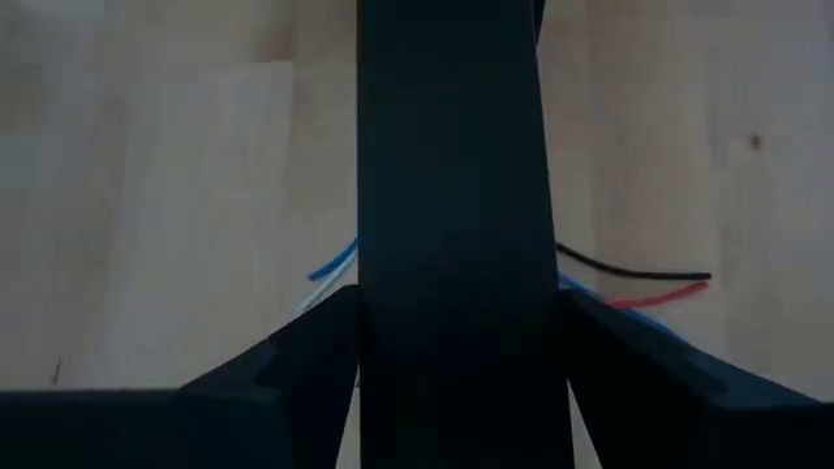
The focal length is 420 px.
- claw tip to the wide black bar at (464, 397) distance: 0.024m.
